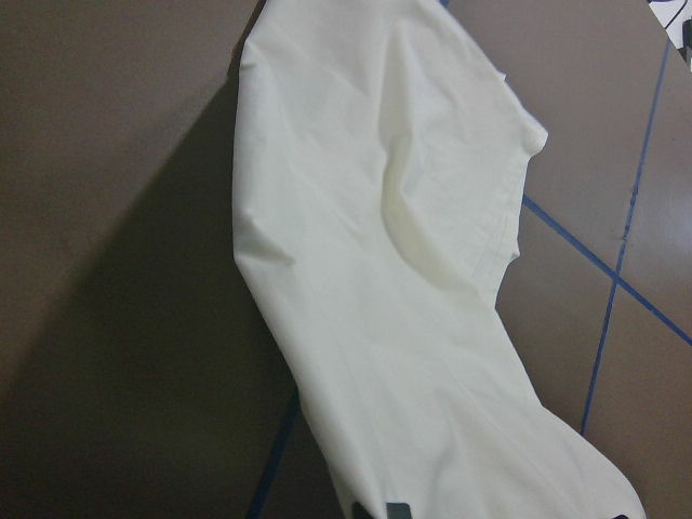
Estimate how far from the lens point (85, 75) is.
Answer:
Close to 30.4 cm.
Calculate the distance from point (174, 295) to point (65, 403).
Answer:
About 8.6 cm.
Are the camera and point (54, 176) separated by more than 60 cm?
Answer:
nope
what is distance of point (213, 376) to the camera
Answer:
I'd estimate 33.2 cm.
